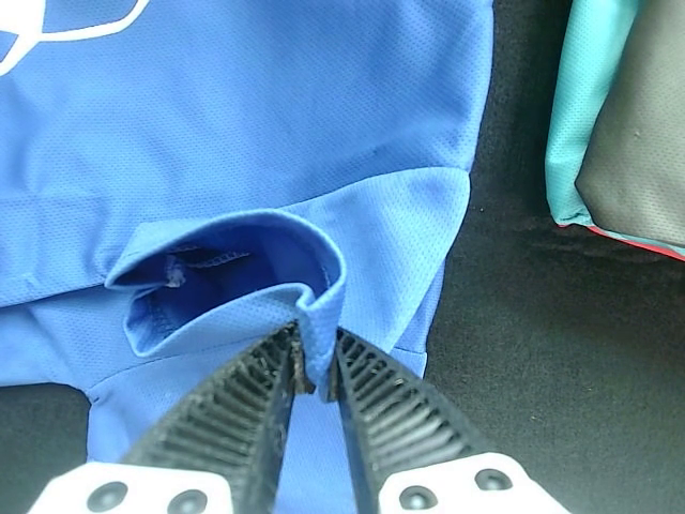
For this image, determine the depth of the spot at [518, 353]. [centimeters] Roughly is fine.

The camera is 21 cm from the spot at [518, 353].

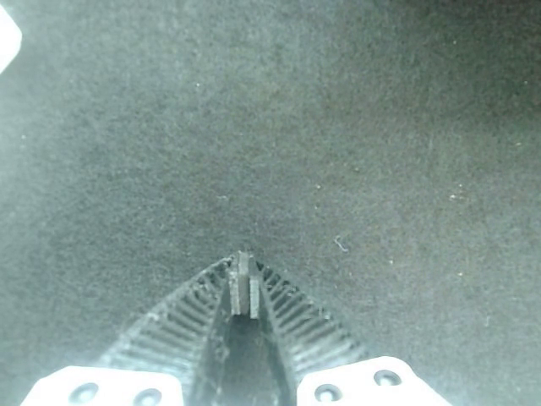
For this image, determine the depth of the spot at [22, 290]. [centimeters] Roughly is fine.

The camera is 13 cm from the spot at [22, 290].

